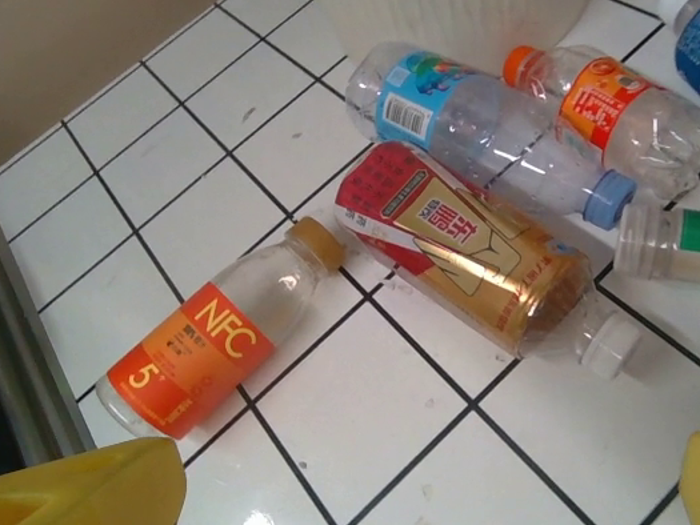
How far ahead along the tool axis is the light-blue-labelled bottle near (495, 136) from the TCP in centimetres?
approx. 24.5 centimeters

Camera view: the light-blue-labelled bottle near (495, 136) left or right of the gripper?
right

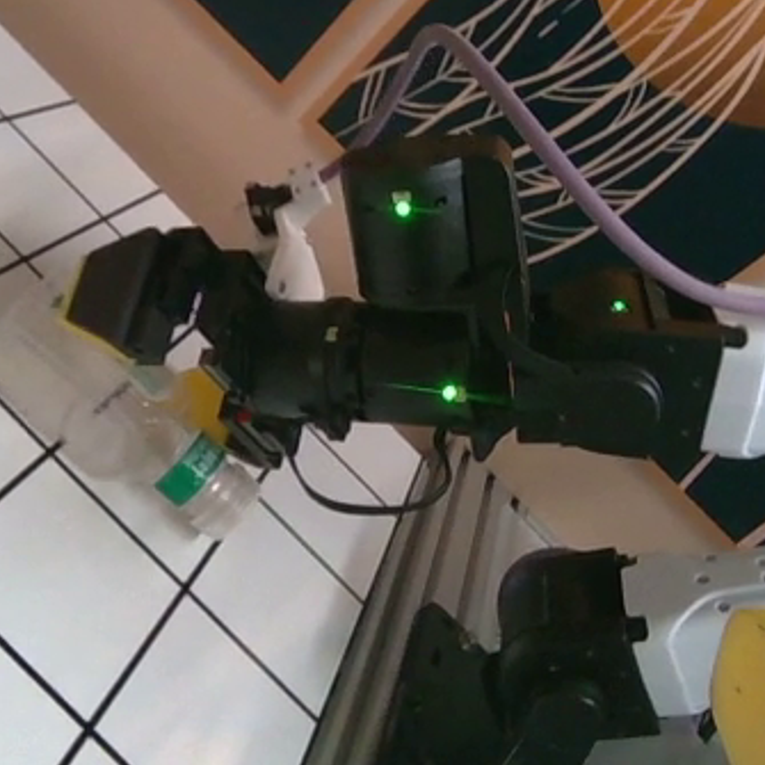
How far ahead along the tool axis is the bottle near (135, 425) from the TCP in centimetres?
approx. 37.5 centimeters

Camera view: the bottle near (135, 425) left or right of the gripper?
left

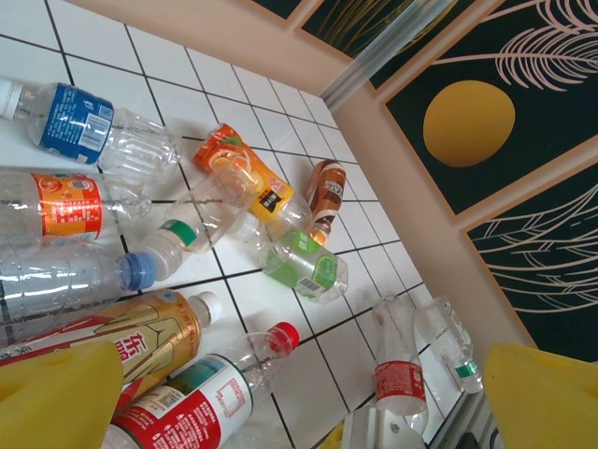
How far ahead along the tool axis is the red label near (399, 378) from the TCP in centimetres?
approx. 25.9 centimeters

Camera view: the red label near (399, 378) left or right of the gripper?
right

